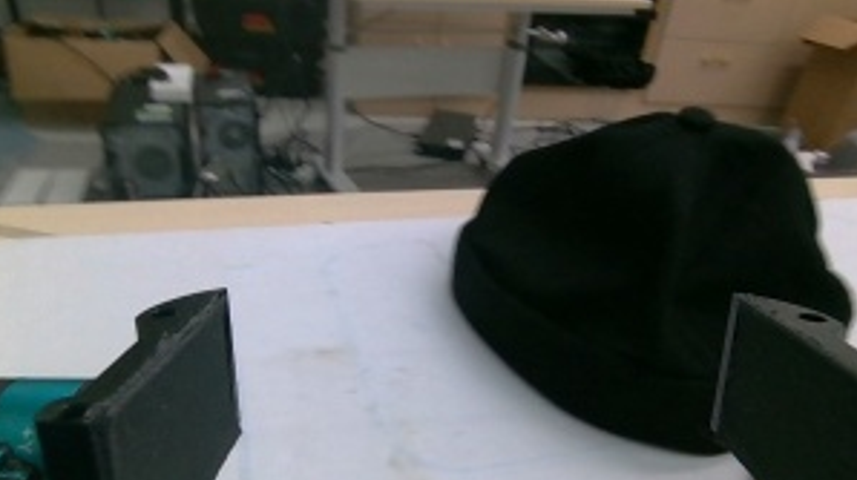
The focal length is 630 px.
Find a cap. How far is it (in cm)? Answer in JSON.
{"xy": [651, 268], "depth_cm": 25.7}
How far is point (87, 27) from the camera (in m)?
2.43
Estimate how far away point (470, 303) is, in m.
0.31
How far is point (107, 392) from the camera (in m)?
0.07
